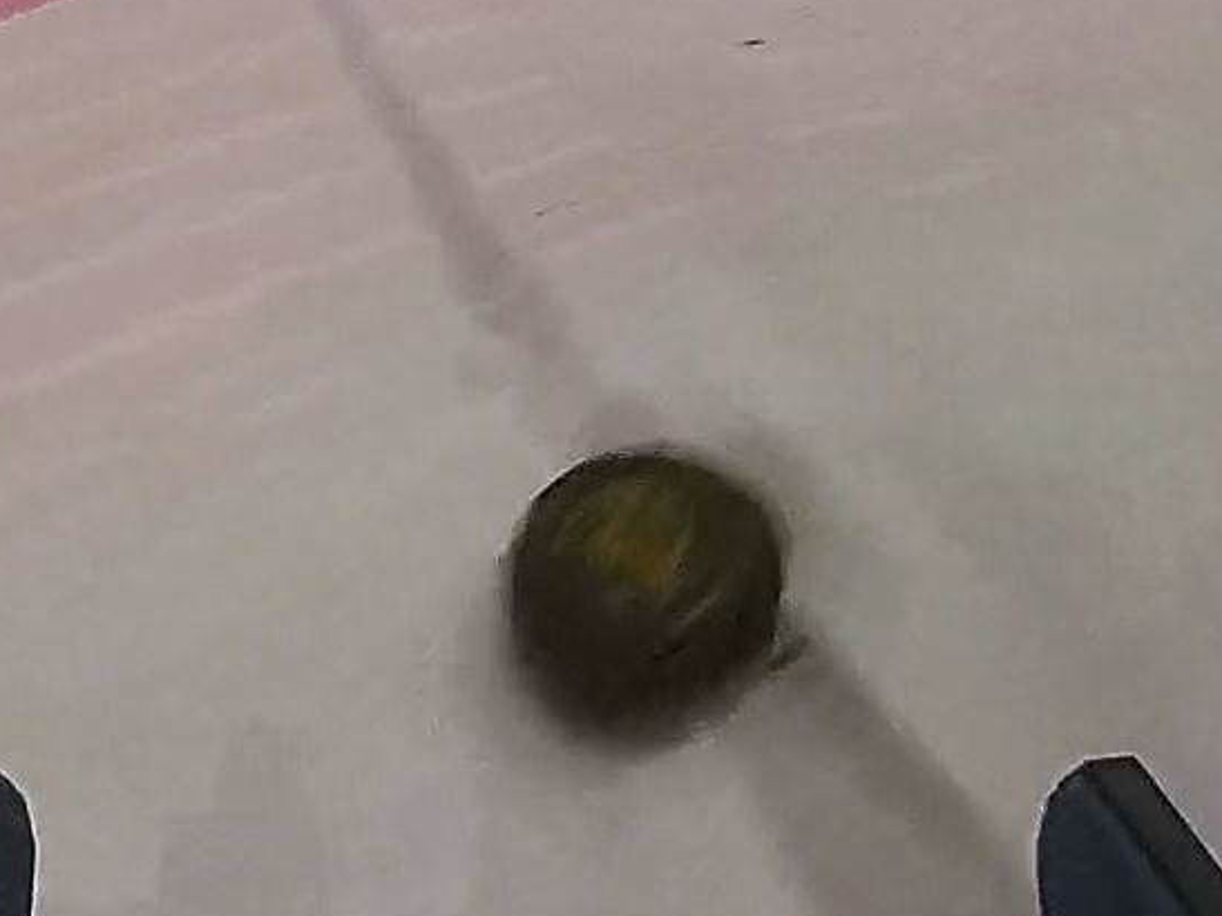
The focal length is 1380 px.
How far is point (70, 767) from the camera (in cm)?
16.6
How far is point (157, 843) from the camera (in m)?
0.16
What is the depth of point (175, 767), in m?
0.17
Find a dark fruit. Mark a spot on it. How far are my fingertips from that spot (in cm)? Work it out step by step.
Where the fingertips would meet: pixel (534, 757), depth ≈ 13.1 cm
Dark fruit: pixel (644, 593), depth ≈ 16.3 cm
Ahead = object depth - fingertip depth = 16.3 - 13.1 = 3.2 cm
Right of the fingertips ≈ 1.3 cm
Down from the fingertips ≈ -1.2 cm
Straight-line distance = √(ahead² + right² + down²) = √(3.2² + 1.3² + (-1.2)²) = 3.7 cm
